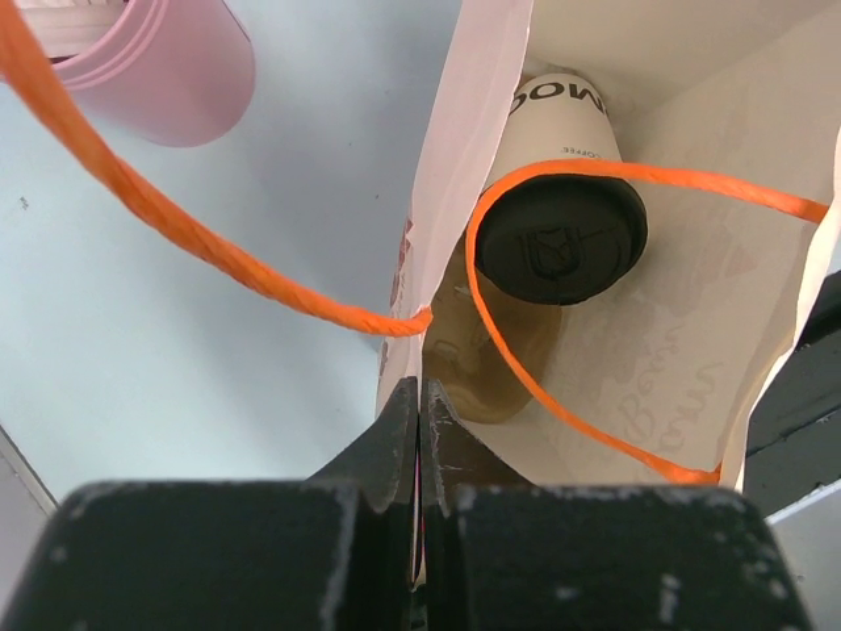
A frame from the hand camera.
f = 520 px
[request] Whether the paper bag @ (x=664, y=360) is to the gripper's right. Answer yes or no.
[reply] Yes.
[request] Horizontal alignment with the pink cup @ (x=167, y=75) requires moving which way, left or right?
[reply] left
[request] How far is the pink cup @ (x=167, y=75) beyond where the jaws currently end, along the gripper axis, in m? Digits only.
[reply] 0.169
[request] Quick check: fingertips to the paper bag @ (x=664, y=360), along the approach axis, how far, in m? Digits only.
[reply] 0.052
